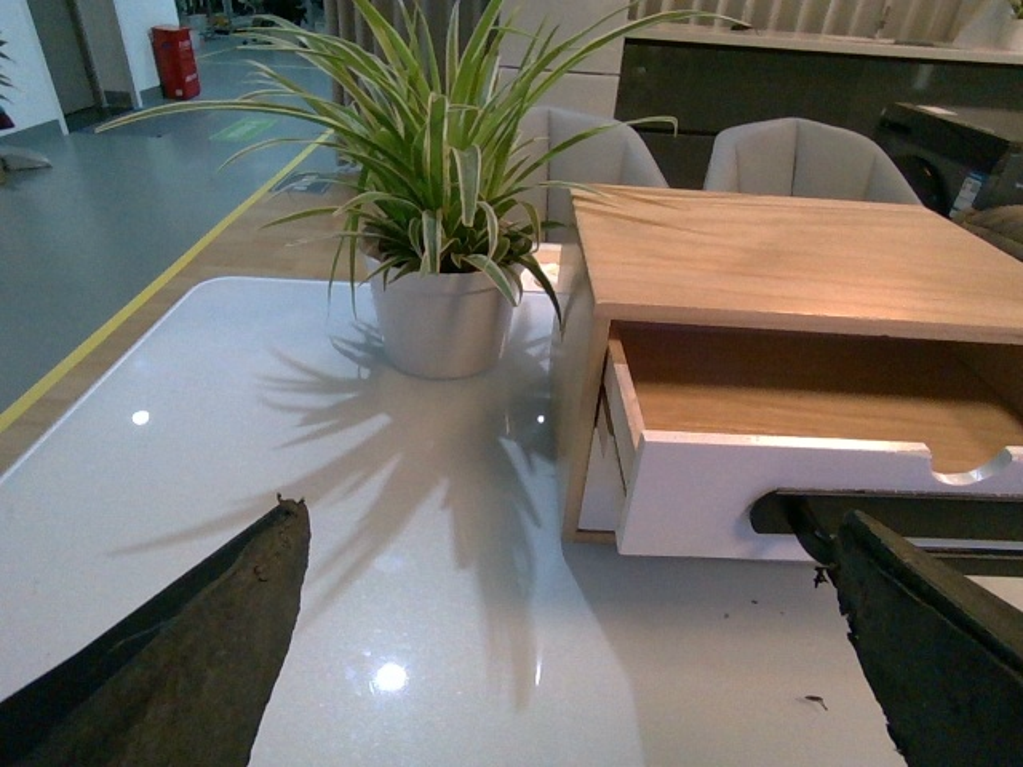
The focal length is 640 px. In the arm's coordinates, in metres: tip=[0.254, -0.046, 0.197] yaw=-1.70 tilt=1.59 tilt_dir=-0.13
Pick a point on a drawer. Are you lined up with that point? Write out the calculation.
Drawer: pixel (704, 489)
Where the gripper would land if it went straight down: below the picture
Offset right in the picture ≈ 0.094 m
Offset up in the picture ≈ 0.172 m
Picture right, in the arm's axes = (cos(yaw), sin(yaw)) = (cos(-1.70), sin(-1.70)) = (-0.129, -0.992)
Picture up, in the arm's axes = (-sin(yaw), cos(yaw)) = (0.992, -0.129)
Move = offset right × picture right + offset up × picture up = 0.094 × (-0.129, -0.992) + 0.172 × (0.992, -0.129) = (0.158, -0.115) m
Goal = tip + move = (0.254, -0.046) + (0.158, -0.115) = (0.412, -0.161) m
Distance to move = √(0.158² + (-0.115)²) = 0.195 m
Lined up (within 0.02 m)? 0.195 ≥ 0.02, so no
